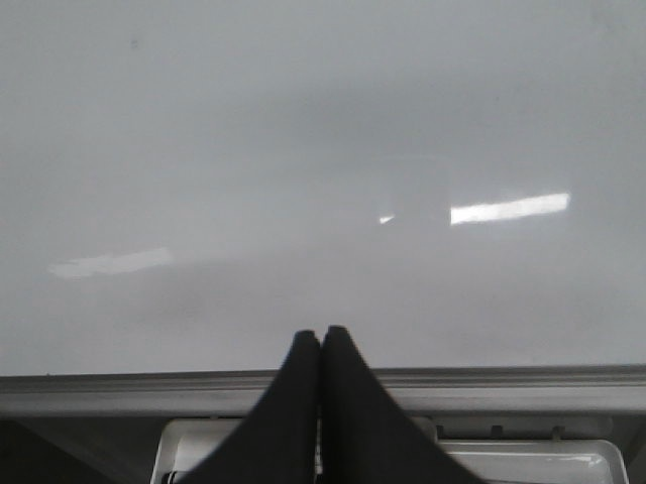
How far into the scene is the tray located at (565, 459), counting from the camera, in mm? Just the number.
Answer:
325
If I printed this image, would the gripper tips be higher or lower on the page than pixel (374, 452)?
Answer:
higher
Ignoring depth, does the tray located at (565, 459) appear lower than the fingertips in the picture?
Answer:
yes
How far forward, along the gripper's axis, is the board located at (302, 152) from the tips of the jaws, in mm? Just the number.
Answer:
110
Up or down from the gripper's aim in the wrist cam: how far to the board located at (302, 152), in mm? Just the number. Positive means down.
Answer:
-29
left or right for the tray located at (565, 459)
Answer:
right
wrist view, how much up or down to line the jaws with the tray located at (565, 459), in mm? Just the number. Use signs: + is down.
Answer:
182
